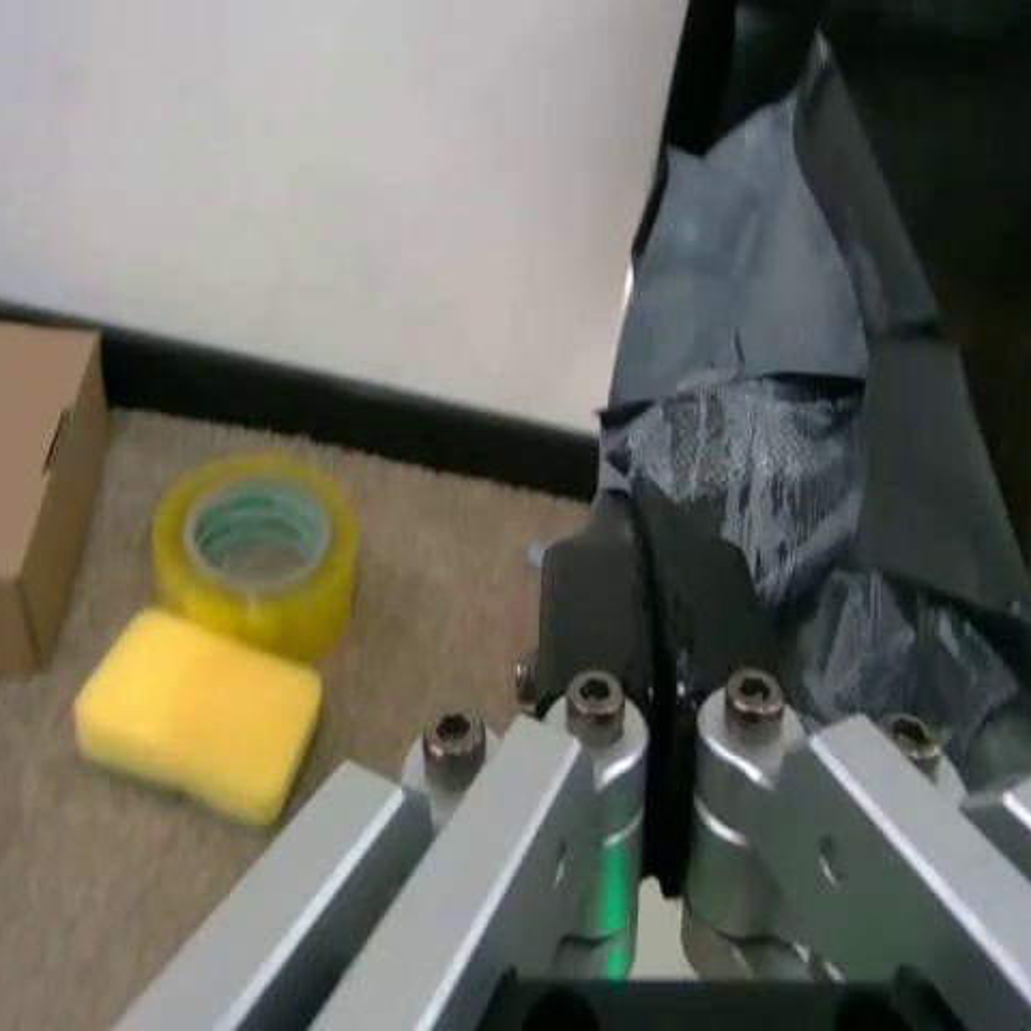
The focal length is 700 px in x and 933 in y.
How long is the yellow sponge?
115 mm
Which lies at a shorter distance from the camera: the yellow tape roll or the yellow sponge?
The yellow sponge
Estimate how far the yellow tape roll at [256, 535] lies from the yellow sponge at [198, 714] in the physical scene.
126 mm
